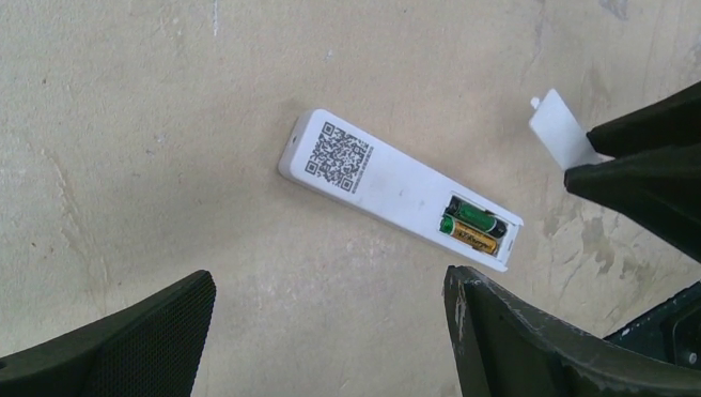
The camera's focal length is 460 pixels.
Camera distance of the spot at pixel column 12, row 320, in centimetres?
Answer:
18.4 cm
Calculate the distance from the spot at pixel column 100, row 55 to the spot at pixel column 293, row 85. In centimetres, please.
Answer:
8.4 cm
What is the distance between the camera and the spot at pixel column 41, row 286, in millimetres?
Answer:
188 mm
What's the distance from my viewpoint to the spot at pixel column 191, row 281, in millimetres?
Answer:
125 mm
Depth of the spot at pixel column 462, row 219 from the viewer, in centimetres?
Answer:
25.8 cm
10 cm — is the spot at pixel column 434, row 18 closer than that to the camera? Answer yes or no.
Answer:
no
